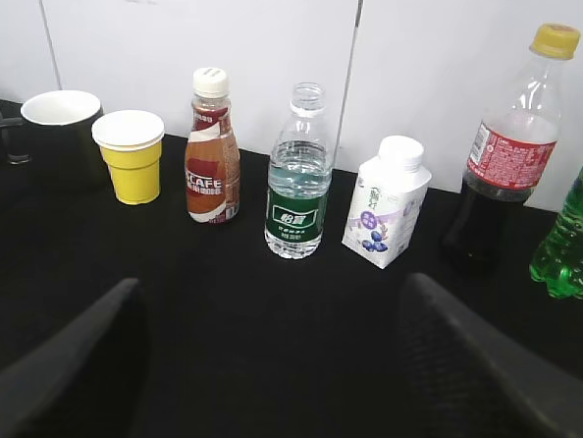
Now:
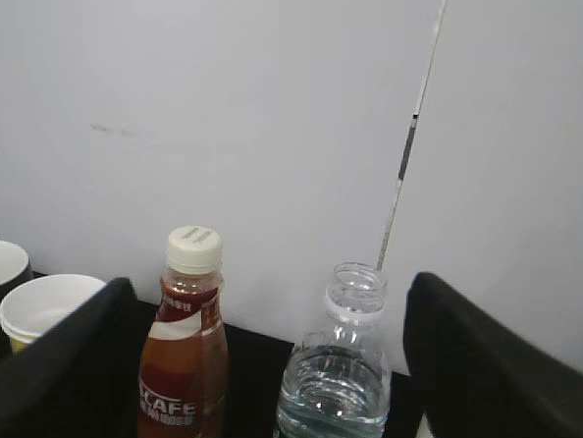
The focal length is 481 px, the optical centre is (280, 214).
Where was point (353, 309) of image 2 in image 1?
[306, 109]
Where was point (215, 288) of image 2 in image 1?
[226, 107]
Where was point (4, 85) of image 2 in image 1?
out of view
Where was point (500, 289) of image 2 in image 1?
[431, 107]
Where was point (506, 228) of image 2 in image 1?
[435, 60]
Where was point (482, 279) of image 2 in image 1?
[419, 100]
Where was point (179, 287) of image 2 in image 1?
[203, 107]
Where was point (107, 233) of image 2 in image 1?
[146, 86]
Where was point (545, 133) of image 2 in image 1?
out of view
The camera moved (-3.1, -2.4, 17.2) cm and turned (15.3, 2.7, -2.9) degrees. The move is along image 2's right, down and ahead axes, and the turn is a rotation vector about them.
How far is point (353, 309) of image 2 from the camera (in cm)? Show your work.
In image 1: (306, 109)
Lens distortion: small
Without the rotation = (306, 109) rotated by (-15.3, -2.7, 2.9) degrees = (285, 240)
Shift in y = 240 - 309 = -69 px
Pixels from centre = 240 - 214 = 26 px
Depth = (focal length * move down - pixels from centre * move ahead) / shift = (481 * (-2.4) - 26 * 17.2) / (-69) = (-1154.4 - 447.2) / (-69) = -1601.6 / (-69) = 23.2 cm
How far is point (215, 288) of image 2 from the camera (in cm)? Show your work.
In image 1: (226, 107)
Lens distortion: small
Without the rotation = (226, 107) rotated by (-15.3, -2.7, 2.9) degrees = (207, 234)
Shift in y = 234 - 288 = -54 px
Pixels from centre = 234 - 214 = 20 px
Depth = (focal length * move down - pixels from centre * move ahead) / shift = (481 * (-2.4) - 20 * 17.2) / (-54) = (-1154.4 - 344) / (-54) = -1498.4 / (-54) = 27.7 cm
